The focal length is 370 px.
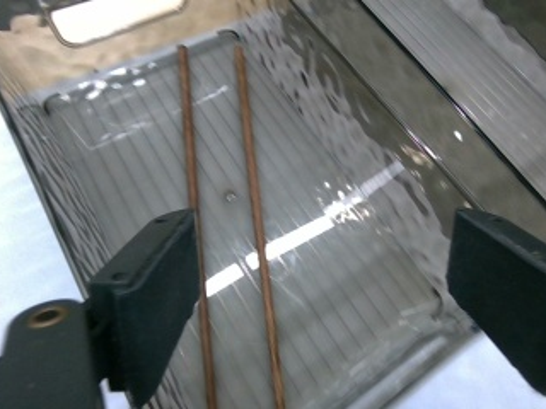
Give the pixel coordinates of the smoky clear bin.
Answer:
[26,154]

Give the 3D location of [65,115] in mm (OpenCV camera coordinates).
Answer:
(-138, -60, 254)

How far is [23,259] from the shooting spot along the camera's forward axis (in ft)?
0.701

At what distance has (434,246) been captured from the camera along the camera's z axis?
195 mm

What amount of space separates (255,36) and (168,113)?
3.25 inches

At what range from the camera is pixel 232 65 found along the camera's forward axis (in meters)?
0.277

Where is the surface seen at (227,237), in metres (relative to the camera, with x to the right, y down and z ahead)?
(-0.027, 0.020, 0.223)

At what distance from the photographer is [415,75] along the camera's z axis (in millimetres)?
191

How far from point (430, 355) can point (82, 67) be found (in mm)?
286

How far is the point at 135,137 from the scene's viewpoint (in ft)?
0.817

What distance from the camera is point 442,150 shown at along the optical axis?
200mm

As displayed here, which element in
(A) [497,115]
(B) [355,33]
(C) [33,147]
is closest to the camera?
(C) [33,147]

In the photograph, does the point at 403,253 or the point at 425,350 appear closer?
the point at 425,350

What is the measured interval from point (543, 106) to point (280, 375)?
0.925 ft

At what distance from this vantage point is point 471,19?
31.0 centimetres

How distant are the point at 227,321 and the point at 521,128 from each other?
254mm

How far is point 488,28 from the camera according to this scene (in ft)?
0.988

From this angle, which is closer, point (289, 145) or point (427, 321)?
point (427, 321)
